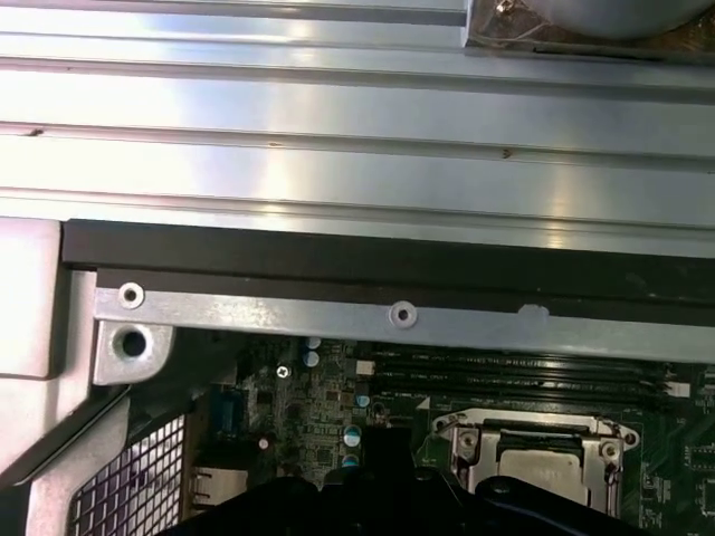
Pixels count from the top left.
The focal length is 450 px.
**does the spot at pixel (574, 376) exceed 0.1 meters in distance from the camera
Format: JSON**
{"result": true}

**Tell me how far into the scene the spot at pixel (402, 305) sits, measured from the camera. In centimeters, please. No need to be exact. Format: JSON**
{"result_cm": 8}

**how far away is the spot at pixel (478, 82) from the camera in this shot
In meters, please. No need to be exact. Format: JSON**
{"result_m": 0.26}

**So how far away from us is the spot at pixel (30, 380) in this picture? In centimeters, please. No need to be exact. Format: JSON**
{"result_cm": 8}

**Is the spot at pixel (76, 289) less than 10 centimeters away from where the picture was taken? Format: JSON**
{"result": true}

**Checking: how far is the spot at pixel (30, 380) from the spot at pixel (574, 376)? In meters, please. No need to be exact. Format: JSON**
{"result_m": 0.22}

